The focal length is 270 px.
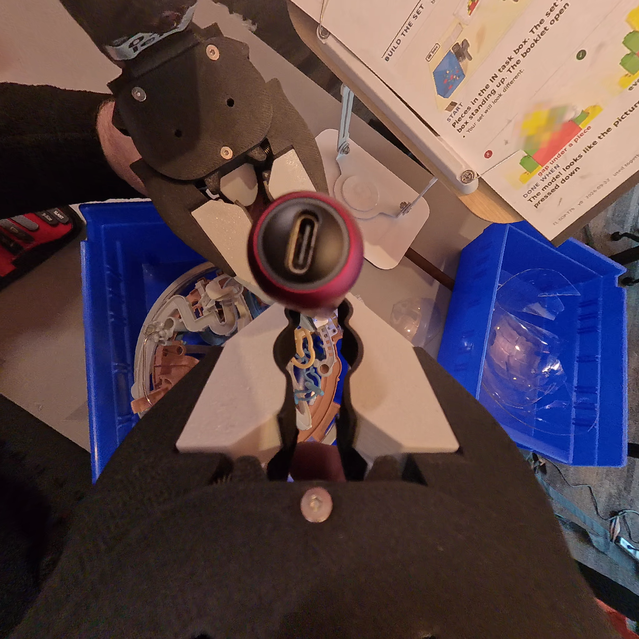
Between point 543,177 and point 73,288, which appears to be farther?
point 73,288

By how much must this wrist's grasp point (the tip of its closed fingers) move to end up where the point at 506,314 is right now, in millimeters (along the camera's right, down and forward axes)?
(280, 8, 249)

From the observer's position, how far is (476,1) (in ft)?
0.715

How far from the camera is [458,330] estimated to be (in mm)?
375

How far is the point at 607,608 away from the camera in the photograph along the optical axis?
3.848ft

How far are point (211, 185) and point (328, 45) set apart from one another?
221mm

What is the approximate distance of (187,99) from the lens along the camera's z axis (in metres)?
0.130

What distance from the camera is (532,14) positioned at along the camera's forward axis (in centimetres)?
21.4

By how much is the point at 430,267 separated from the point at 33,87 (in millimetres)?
456

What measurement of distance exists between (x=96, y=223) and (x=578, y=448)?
617 millimetres

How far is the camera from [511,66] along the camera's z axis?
22.7cm

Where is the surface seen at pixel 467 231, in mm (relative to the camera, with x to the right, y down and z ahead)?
(263, -156, 476)

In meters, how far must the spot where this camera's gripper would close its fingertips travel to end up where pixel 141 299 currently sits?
0.259

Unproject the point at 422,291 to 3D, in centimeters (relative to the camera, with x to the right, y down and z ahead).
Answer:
(16.2, -4.4, 42.4)

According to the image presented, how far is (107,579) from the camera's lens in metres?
0.041

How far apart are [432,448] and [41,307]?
410mm

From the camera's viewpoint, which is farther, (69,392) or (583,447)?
(583,447)

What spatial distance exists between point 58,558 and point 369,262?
0.462 meters

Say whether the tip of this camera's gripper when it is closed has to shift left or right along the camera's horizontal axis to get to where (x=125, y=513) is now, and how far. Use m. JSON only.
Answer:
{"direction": "left", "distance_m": 0.038}

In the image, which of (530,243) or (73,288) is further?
(530,243)

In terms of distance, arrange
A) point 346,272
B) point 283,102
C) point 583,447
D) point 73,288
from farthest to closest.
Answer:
point 583,447, point 73,288, point 283,102, point 346,272

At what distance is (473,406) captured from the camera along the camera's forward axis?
0.073 meters

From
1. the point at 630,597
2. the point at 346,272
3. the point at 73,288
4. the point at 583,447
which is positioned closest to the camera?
the point at 346,272

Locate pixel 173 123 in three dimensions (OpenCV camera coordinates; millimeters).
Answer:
(-71, -95, 130)

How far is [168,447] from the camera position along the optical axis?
0.205ft

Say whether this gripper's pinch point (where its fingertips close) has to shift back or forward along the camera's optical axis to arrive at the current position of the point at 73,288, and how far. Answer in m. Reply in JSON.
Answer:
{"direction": "forward", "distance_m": 0.157}

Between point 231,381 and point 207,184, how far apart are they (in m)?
0.116
